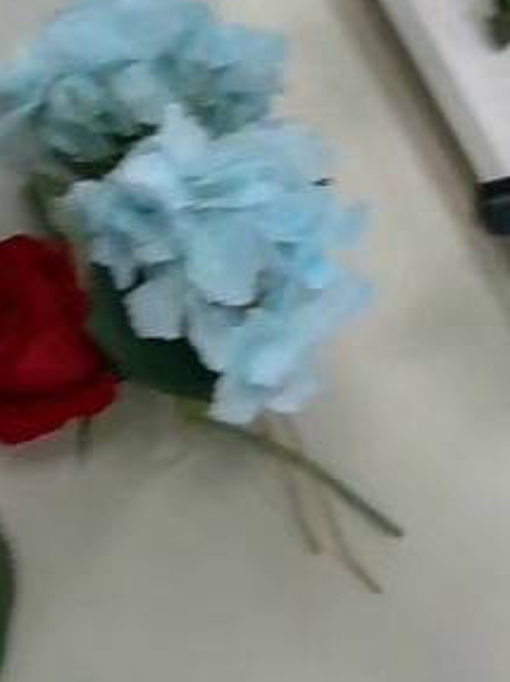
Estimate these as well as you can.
(1) What's the distance from my viewpoint to the surface at <215, 480>? Report lengths in m.
Solution: ~0.472 meters
(2) Now find how far the surface at <96, 122> is from the surface at <168, 654>. Report lengths in m.
Solution: ~0.245 meters
(3) Which is further into the scene, the surface at <470, 17> or the surface at <168, 654>?
Solution: the surface at <470, 17>
